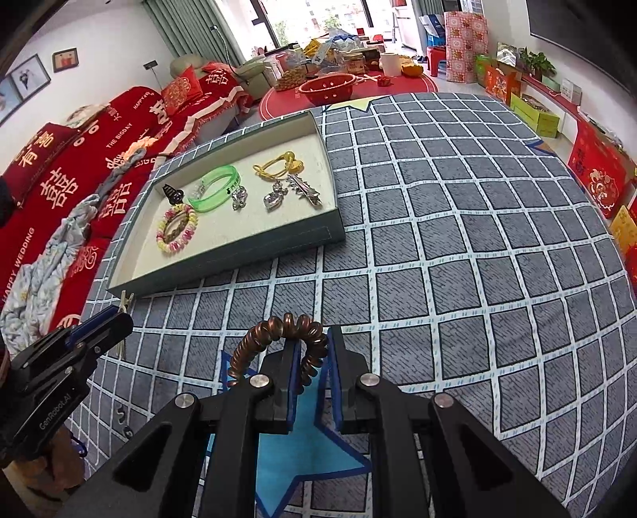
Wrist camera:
**Question:** What margin of depth does the point at (251, 293) have over the point at (323, 387)? Measure in mm.
**Answer:** 54 millimeters.

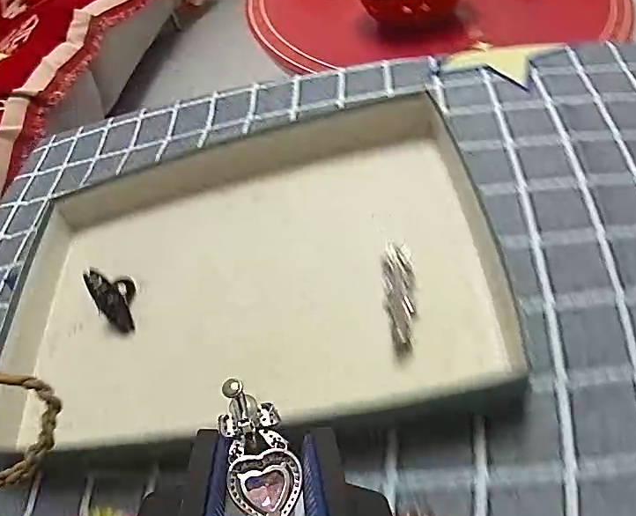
**Question:** What margin of depth does the point at (627, 123) have over the point at (438, 425)? Measure in mm.
**Answer:** 96 millimeters.

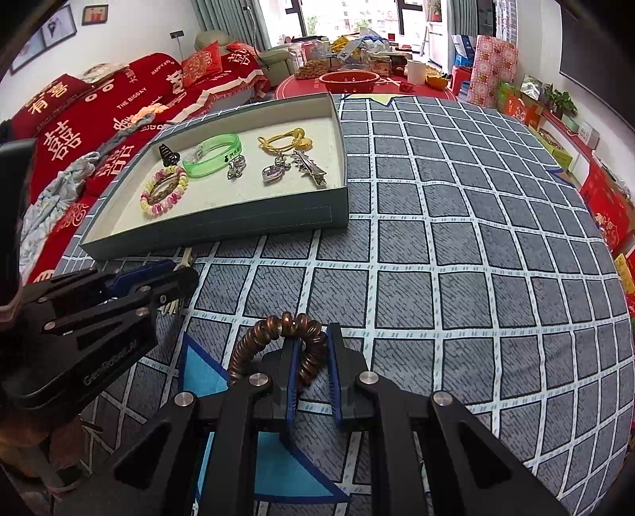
**Question:** What margin of depth does the point at (181, 174) have over the point at (116, 328)? Measure in mm.
**Answer:** 149 millimeters.

